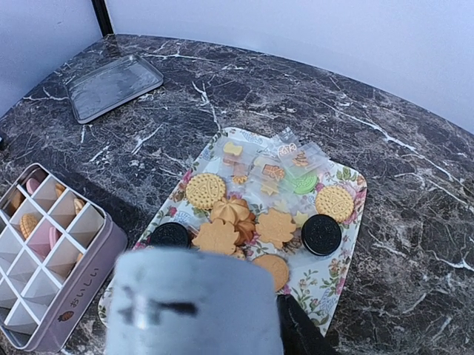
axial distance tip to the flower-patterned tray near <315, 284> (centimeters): 10.3
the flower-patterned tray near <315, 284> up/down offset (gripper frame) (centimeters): down 11.2
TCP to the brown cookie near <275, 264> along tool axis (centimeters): 11.9
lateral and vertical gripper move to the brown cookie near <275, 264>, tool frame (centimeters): right 4.5, down 9.5
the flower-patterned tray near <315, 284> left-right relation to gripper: right
